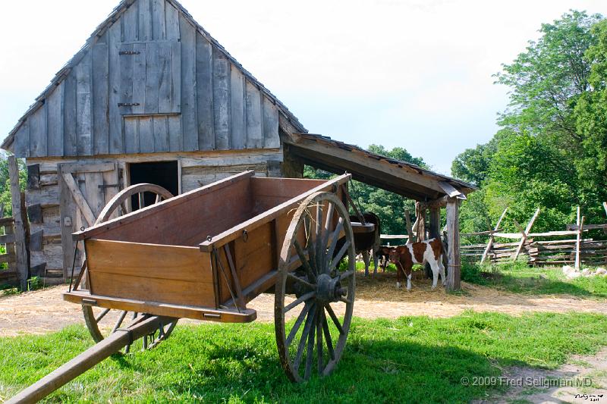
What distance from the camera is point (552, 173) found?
2669 centimetres

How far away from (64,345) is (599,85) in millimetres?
27245

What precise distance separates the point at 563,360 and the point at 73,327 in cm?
552

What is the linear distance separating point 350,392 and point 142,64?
827 cm

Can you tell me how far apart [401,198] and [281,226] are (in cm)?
2976

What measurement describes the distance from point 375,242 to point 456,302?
3.55 meters

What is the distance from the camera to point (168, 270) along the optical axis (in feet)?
11.2

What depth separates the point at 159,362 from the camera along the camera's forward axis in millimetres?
4512

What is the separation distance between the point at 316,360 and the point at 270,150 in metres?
5.76

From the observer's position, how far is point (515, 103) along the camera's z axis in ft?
108

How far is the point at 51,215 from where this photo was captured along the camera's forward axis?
1027cm

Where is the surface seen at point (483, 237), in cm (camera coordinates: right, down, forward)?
(1131, 224, 3062)

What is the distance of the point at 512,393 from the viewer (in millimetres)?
4168

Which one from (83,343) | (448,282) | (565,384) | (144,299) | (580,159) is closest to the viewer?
(144,299)

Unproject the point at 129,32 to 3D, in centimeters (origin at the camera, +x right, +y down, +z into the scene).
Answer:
(-358, -348, 1004)

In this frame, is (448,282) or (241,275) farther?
(448,282)

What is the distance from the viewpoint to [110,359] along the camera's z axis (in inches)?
180

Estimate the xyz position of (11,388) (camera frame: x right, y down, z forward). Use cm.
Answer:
(-232, 148, 388)

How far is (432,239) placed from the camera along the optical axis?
10.7m

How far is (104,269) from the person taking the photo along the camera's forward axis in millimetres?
3607

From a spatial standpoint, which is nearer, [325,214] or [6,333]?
[325,214]

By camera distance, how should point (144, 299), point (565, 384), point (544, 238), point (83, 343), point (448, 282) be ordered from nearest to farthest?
point (144, 299) < point (565, 384) < point (83, 343) < point (448, 282) < point (544, 238)

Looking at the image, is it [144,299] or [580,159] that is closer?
[144,299]
